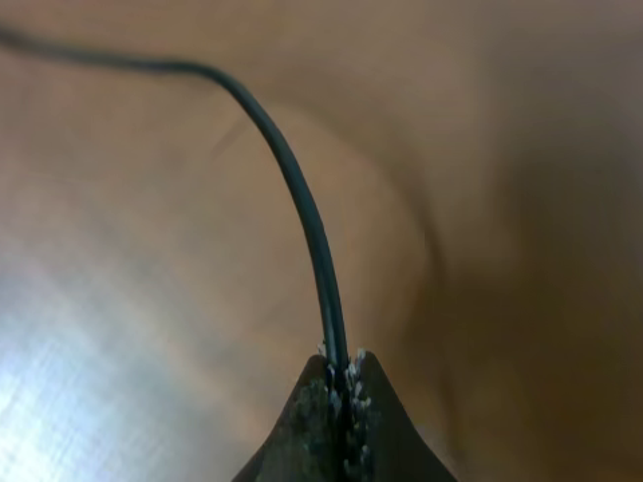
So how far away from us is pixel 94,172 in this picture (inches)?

6.7 in

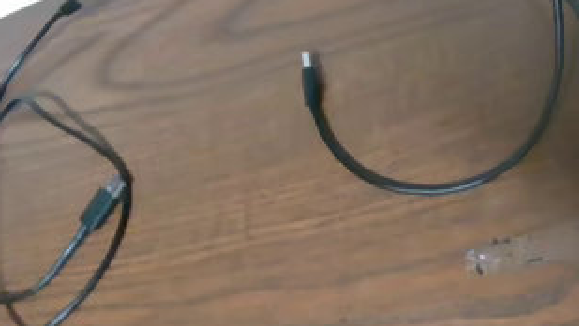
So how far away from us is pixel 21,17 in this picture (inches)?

22.2 in

